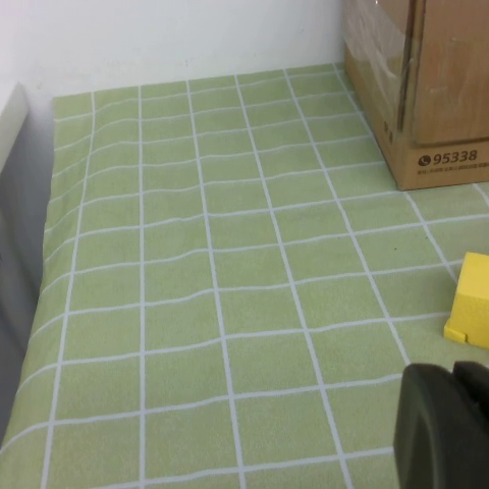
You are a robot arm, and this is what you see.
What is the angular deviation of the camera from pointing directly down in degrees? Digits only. 50
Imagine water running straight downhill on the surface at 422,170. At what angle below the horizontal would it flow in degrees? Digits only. 83
